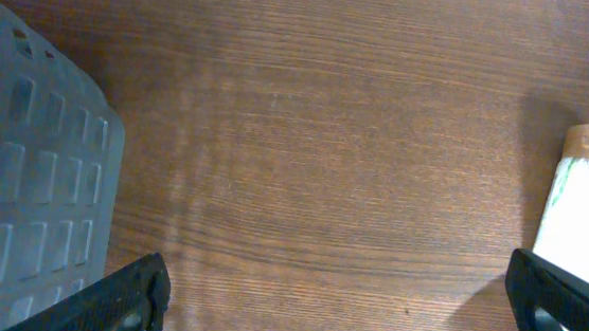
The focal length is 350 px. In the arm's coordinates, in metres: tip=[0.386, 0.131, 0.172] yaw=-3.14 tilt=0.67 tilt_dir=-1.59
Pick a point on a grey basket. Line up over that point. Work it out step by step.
Grey basket: at (61, 131)
Spot straight below the gripper: (334, 239)
Offset right in the picture ≈ -0.161 m
Offset up in the picture ≈ 0.063 m
Picture right, in the arm's axes = (cos(yaw), sin(yaw)) = (cos(-3.14), sin(-3.14)) = (-1.000, -0.002)
Picture up, in the arm's axes = (-sin(yaw), cos(yaw)) = (0.002, -1.000)
Move = offset right × picture right + offset up × picture up = -0.161 × (-1.000, -0.002) + 0.063 × (0.002, -1.000) = (0.161, -0.063) m
Target = tip + move = (0.386, 0.131) + (0.161, -0.063) = (0.547, 0.068) m
Length of the move = √(0.161² + (-0.063)²) = 0.173 m
Lined up to begin with (within 0.02 m)? 0.173 ≥ 0.02, so no
